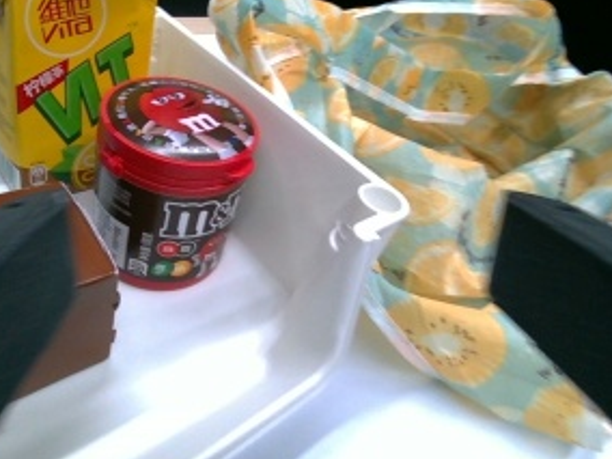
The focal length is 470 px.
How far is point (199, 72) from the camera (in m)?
0.240
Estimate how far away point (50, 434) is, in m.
0.159
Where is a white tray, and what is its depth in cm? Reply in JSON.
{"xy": [227, 348], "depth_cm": 20.0}
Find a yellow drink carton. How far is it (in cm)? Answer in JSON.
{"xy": [65, 3], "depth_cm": 18.2}
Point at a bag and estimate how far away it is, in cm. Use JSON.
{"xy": [432, 78], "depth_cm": 32.7}
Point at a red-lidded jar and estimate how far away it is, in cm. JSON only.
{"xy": [177, 138], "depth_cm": 17.3}
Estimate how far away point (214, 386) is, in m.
0.185
